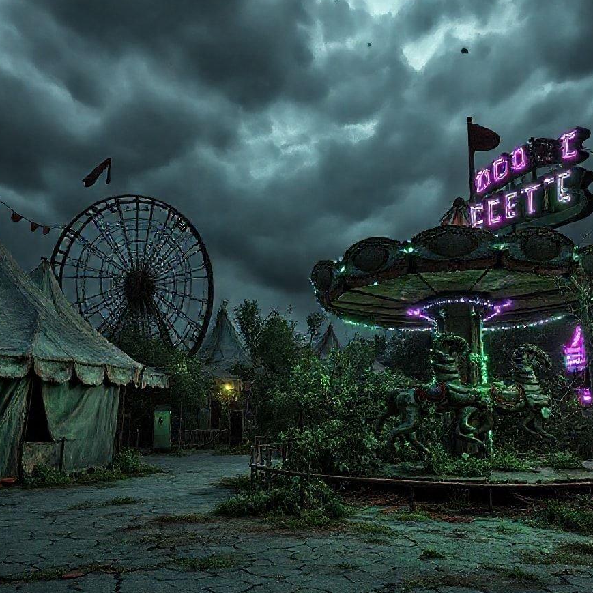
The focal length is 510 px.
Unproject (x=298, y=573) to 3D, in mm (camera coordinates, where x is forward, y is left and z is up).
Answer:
(4418, -18, -2436)

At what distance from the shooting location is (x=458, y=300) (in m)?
12.0

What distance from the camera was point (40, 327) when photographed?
11907mm

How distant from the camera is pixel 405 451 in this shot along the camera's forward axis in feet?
35.1

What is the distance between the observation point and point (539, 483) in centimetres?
757

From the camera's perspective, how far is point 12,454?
10.6 m

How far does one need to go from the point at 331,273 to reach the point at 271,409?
12.0 meters

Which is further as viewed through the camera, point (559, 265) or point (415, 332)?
point (415, 332)

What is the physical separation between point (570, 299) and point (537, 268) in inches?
78.0

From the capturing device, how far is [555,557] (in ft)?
16.3

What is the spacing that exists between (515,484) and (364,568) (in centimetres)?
387

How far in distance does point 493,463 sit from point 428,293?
13.4 feet

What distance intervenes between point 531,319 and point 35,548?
544 inches

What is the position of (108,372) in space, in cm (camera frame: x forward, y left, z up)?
(1261, 470, -192)

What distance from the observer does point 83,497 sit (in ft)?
29.1

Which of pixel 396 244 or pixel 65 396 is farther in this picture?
pixel 65 396

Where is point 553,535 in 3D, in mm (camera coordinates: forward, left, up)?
(5980, -3009, -2807)

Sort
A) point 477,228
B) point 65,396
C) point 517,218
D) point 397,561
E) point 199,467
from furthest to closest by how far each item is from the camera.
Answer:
point 517,218 > point 199,467 > point 65,396 > point 477,228 > point 397,561

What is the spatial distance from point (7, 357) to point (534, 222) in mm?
15996

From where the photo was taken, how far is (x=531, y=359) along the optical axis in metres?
10.6

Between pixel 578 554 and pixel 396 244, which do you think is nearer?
pixel 578 554

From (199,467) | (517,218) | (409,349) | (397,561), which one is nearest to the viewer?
(397,561)

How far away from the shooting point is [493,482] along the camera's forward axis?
7.52 metres
